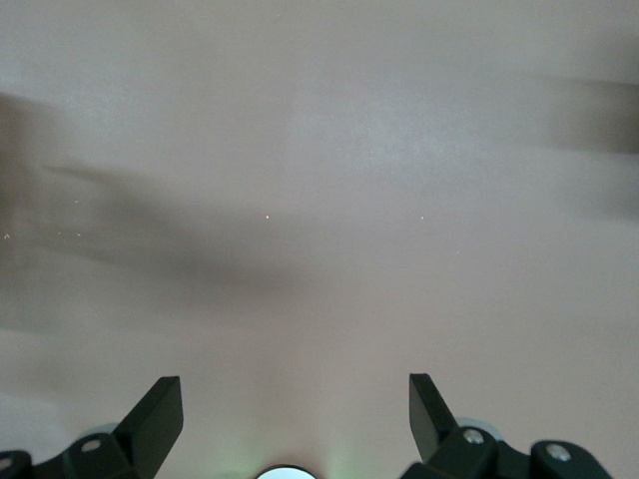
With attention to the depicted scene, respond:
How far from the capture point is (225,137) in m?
0.597

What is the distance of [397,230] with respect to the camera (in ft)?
2.018

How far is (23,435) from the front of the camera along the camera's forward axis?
0.715 meters

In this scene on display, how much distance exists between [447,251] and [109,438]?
57.8 cm

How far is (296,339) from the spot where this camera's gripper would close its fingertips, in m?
0.507

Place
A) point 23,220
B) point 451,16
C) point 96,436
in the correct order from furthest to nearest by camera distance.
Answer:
point 23,220
point 451,16
point 96,436

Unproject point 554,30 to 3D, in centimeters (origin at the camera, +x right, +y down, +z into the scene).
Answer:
(33.5, -30.4, 55.1)

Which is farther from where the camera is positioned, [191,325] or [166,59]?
[191,325]

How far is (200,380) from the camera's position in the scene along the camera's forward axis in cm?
68.0

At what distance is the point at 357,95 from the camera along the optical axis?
22.77 inches

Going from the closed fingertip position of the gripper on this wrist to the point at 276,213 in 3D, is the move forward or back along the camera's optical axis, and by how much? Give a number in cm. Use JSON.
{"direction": "forward", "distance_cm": 45.3}

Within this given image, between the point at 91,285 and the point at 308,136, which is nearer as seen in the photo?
the point at 308,136

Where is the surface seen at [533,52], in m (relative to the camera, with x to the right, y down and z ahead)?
(0.308, -0.275, 0.558)

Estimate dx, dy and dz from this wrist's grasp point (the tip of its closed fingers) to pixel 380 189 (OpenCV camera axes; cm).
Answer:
(10.3, -14.1, 44.0)

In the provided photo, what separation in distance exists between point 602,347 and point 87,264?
87.6 centimetres

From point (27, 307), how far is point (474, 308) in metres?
0.764

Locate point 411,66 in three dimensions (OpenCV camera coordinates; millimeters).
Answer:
(133, -258, 568)

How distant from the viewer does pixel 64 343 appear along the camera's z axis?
675mm

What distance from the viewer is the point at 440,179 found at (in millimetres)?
598

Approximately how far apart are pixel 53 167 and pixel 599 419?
3.317 ft

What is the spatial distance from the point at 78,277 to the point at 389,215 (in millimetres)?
533

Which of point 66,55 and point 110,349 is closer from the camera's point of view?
point 66,55

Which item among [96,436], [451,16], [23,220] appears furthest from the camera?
[23,220]

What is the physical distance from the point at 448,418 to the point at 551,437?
73.0cm

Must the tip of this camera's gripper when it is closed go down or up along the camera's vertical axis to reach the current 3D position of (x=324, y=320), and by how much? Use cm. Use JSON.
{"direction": "down", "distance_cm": 7.4}

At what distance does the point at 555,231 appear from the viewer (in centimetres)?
60.6

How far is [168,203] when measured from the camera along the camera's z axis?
0.621 meters
